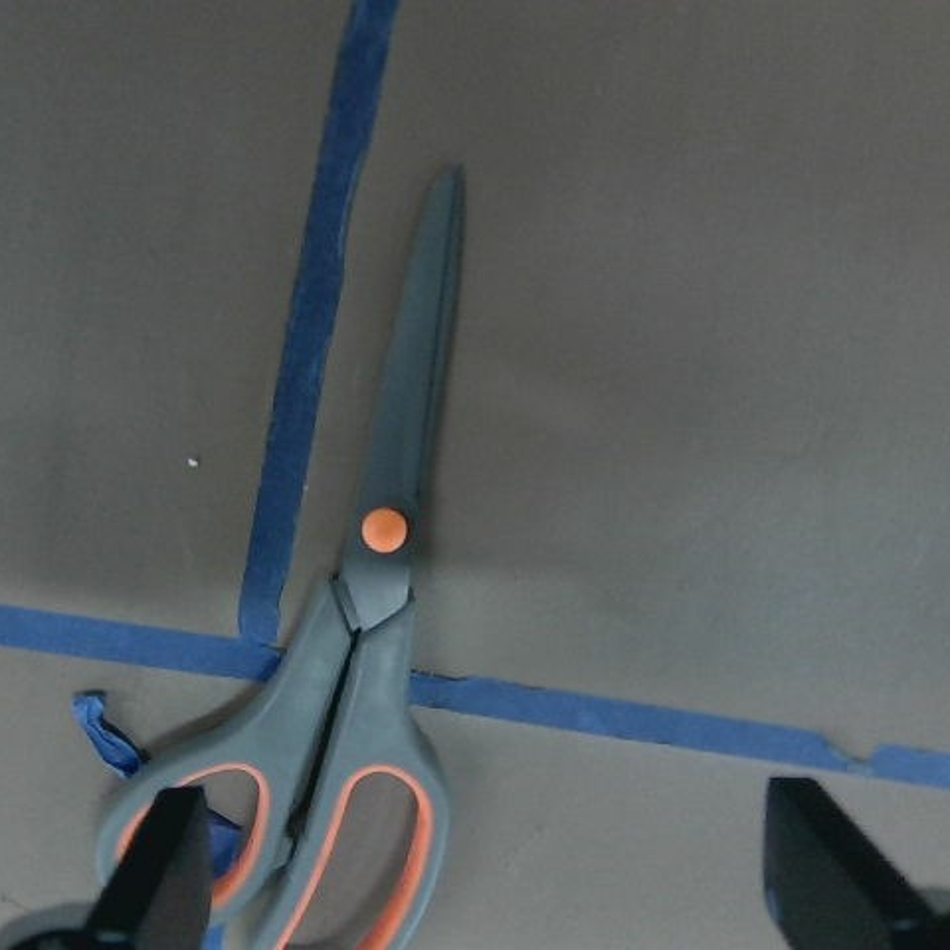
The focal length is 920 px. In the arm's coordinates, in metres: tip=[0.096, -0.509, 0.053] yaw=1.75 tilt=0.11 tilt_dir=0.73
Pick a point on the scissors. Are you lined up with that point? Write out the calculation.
Scissors: at (327, 727)
Spot straight below the gripper: (447, 673)
Gap right in the image ≈ -0.028 m
Gap up in the image ≈ -0.011 m
Image right, in the arm's axes = (cos(yaw), sin(yaw)) = (cos(1.75), sin(1.75)) = (-0.178, 0.984)
Image up, in the arm's axes = (-sin(yaw), cos(yaw)) = (-0.984, -0.178)
Move = gap right × image right + gap up × image up = -0.028 × (-0.178, 0.984) + (-0.011) × (-0.984, -0.178) = (0.016, -0.026) m
Target = tip + move = (0.096, -0.509) + (0.016, -0.026) = (0.112, -0.535) m
Distance to move = √(0.016² + (-0.026)²) = 0.031 m
Lined up (within 0.02 m)? 0.031 ≥ 0.02, so no
